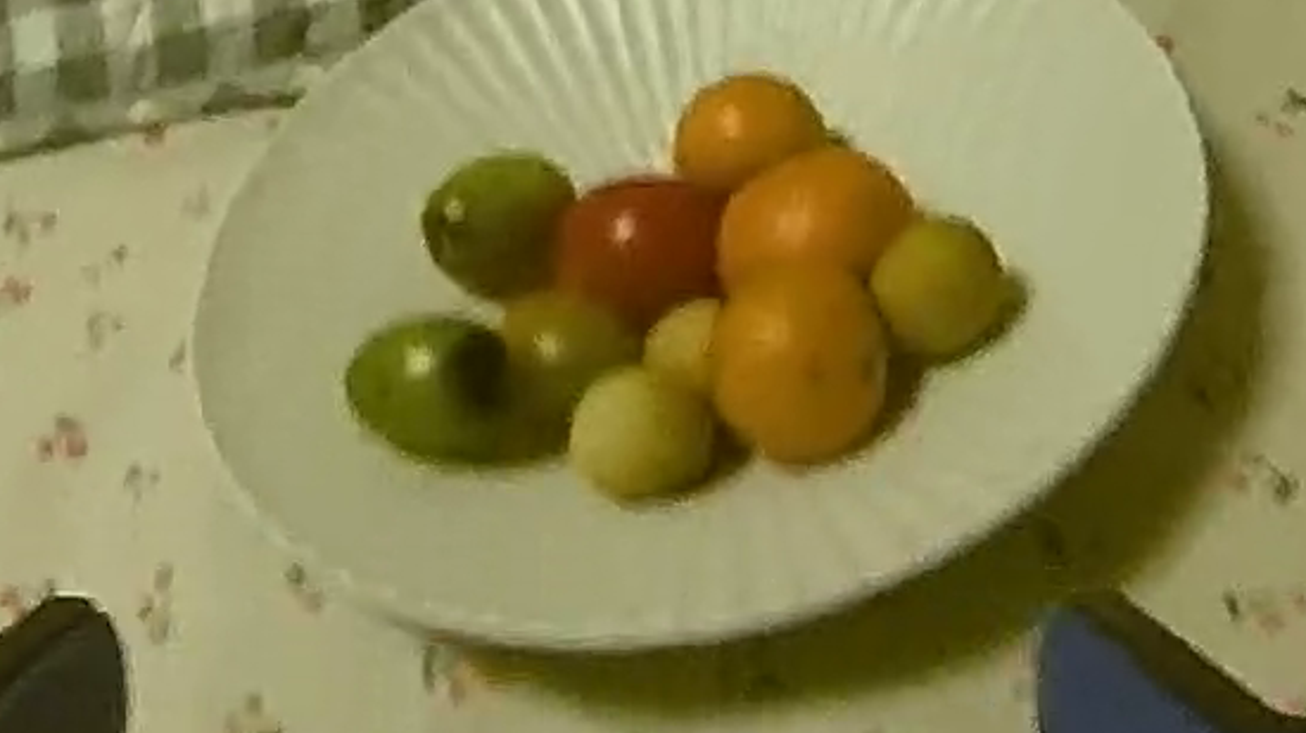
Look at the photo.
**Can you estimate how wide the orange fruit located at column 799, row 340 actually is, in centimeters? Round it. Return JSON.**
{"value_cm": 3}

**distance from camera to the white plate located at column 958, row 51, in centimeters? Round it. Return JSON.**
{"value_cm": 39}

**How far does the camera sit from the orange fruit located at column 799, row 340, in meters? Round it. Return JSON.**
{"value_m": 0.32}

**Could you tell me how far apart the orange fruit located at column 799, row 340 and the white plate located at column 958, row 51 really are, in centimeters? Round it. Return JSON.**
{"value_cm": 10}

